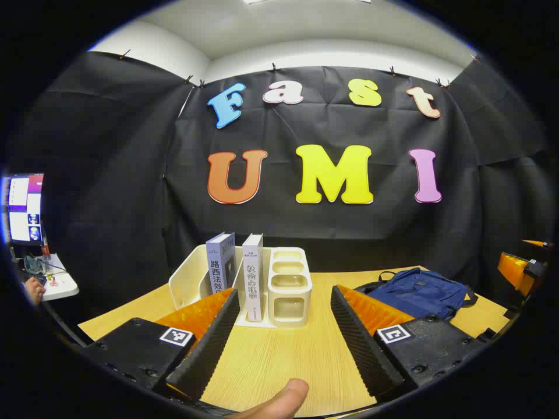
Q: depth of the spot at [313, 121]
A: About 797 mm.
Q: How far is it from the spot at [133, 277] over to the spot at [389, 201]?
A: Roughly 1300 mm in a straight line.
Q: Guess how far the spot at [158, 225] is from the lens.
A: I'd estimate 823 mm.
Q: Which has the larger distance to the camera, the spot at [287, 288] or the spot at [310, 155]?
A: It would be the spot at [310, 155].
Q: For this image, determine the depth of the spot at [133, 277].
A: Maybe 658 mm.
